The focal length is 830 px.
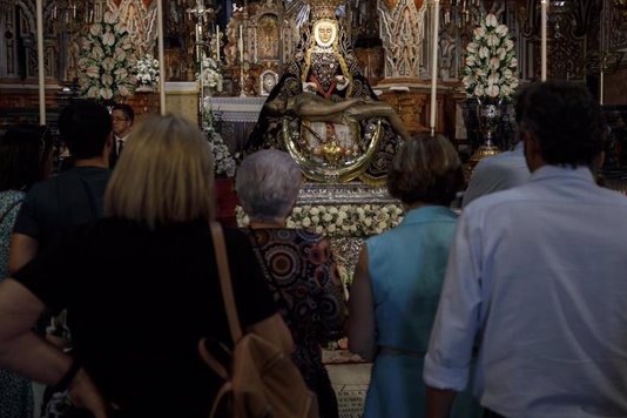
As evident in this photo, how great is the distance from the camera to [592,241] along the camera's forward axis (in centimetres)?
218

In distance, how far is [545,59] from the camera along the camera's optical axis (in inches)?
220

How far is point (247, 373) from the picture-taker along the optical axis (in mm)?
2161

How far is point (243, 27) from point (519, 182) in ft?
36.7

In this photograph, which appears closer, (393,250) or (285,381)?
(285,381)

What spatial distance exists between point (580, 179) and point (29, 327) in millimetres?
1528

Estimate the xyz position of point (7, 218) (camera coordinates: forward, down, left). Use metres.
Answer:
(3.68, 0.04, 1.33)

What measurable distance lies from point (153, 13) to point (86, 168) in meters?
11.4

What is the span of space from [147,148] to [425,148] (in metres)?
1.10

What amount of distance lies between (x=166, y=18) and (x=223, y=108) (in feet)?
12.4

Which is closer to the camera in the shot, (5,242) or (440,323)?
(440,323)

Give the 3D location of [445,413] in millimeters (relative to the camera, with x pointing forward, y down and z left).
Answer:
(2423, 597, -385)

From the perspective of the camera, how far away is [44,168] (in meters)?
4.28

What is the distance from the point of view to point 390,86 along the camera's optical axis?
14331 millimetres

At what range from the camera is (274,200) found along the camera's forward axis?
2897 millimetres

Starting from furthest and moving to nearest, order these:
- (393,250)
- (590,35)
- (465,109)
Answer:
(590,35)
(465,109)
(393,250)

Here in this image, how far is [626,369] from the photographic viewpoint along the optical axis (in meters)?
2.22

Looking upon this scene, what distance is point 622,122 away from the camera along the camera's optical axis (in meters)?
8.28

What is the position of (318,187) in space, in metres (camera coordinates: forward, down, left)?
(6.74, -0.18, -0.04)

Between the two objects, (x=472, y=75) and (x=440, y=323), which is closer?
(x=440, y=323)

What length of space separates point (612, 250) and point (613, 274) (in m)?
0.06

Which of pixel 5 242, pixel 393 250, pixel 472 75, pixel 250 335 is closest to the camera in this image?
pixel 250 335

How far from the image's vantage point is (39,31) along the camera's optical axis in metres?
5.22
